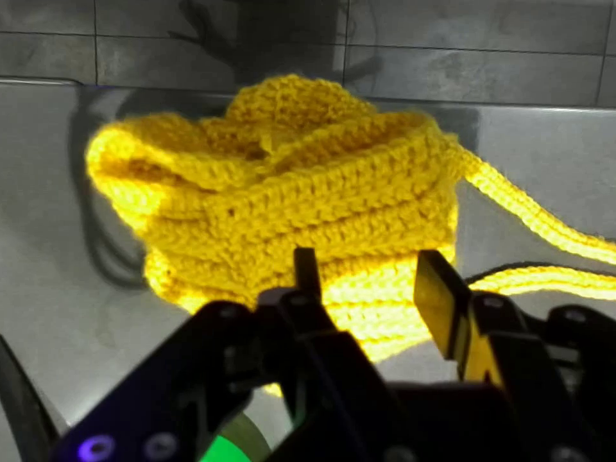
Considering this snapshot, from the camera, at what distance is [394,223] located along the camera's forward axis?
0.187 m

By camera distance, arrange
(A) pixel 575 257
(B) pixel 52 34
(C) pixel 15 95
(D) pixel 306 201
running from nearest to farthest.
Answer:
(D) pixel 306 201, (C) pixel 15 95, (A) pixel 575 257, (B) pixel 52 34

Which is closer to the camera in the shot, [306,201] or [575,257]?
[306,201]

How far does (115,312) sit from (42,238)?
0.062 m

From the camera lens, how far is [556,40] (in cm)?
116.0

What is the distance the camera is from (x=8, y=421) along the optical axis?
0.936ft

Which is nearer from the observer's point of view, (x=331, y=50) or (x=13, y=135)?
(x=13, y=135)

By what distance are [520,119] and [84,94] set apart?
24.2 cm

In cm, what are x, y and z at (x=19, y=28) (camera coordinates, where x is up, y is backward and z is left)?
(48.7, -110.0, 69.3)

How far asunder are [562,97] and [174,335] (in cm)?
131.3

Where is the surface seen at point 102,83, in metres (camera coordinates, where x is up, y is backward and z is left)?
(0.362, -1.129, 0.502)

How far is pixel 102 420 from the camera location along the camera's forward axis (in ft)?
0.268

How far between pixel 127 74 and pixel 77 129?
97.4 cm

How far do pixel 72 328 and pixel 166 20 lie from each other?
3.321ft

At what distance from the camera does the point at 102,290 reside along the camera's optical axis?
278 millimetres

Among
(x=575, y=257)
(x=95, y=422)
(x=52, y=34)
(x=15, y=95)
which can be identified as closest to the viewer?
(x=95, y=422)

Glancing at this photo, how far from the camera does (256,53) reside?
3.694ft

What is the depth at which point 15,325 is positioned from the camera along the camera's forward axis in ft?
0.920

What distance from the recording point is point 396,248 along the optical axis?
0.187 metres

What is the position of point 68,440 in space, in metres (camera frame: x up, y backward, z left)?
(-0.035, -0.077, 0.040)

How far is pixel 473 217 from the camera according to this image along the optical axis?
0.893ft

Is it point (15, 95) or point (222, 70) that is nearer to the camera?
point (15, 95)

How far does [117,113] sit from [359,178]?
15.6 centimetres
